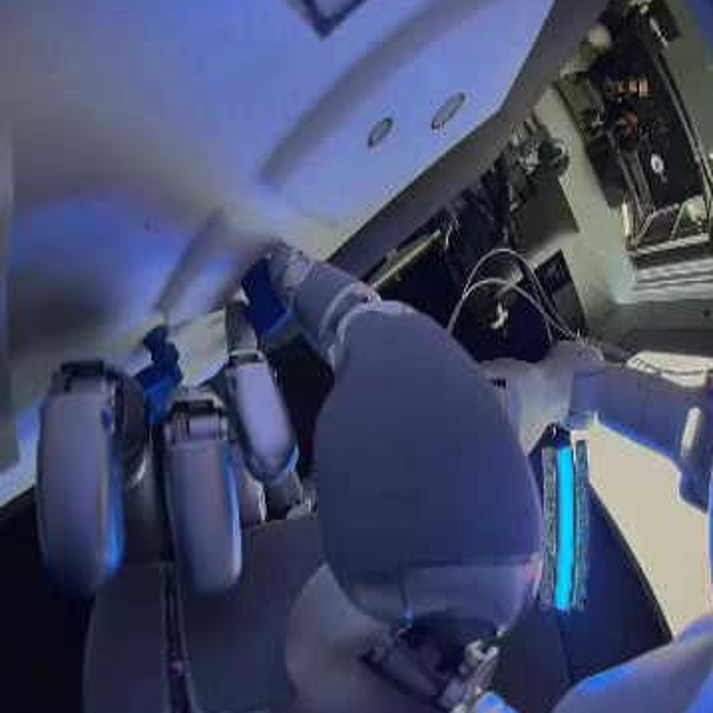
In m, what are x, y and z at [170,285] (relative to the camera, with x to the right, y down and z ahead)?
(-0.072, -0.023, 0.087)

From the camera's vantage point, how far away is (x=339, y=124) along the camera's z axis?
76mm

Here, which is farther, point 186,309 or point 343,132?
point 186,309

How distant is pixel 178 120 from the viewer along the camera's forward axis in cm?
4.2

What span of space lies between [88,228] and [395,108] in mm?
104

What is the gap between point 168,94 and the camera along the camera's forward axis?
35mm

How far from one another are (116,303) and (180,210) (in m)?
0.04

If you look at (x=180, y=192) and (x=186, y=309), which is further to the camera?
(x=186, y=309)

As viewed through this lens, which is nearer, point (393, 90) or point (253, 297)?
point (393, 90)

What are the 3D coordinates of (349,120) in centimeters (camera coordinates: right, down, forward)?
(0.0, -6.2, 7.7)

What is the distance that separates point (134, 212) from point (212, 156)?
0.079 ft

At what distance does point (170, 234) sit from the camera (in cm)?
6.8

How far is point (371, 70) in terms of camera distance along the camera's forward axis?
0.07 m

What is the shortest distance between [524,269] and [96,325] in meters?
0.79

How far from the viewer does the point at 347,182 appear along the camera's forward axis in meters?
0.12

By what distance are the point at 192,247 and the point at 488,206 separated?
73.1 centimetres

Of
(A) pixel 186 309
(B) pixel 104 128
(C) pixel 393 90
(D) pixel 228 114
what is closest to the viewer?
(B) pixel 104 128

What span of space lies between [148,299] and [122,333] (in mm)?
19

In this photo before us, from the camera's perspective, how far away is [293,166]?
3.17 inches

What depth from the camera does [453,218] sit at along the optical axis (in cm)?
117.3

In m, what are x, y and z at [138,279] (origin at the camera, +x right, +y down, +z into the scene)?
(-0.073, -0.022, 0.070)

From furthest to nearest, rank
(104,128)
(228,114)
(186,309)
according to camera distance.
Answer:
(186,309)
(228,114)
(104,128)

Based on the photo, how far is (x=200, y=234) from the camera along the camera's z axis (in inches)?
3.10
